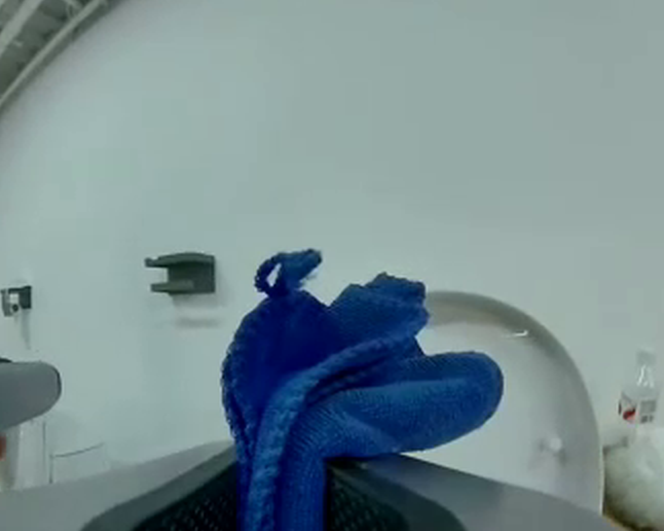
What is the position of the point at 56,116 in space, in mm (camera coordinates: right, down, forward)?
(-1480, -862, 1207)

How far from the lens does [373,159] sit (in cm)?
71.4

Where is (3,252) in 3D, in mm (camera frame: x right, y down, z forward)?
(-2031, -112, 1280)

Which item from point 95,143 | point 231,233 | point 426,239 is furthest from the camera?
point 95,143

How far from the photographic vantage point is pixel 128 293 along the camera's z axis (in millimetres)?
897

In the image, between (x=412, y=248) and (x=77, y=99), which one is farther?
(x=77, y=99)

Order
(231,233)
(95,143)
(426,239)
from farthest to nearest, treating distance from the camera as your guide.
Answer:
(95,143)
(231,233)
(426,239)

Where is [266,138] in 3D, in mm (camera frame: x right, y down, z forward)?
(-172, -349, 798)

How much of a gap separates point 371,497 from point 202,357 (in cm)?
83.9

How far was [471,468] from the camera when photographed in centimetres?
31.8

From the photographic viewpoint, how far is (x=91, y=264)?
97.2 cm

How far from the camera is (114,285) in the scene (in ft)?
3.025

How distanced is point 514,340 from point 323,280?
0.449 metres

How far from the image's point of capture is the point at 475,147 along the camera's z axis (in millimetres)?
655

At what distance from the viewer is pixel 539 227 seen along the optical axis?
0.605 m

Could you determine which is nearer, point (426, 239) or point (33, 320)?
point (426, 239)

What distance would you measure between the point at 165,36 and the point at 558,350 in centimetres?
154.3

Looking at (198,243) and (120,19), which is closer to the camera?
(198,243)

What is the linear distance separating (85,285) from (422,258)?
3.941 ft

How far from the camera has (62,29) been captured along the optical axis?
1.172 metres

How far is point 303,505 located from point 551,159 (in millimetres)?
786

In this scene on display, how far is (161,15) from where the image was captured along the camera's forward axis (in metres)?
1.026

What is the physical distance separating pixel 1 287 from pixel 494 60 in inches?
102.00
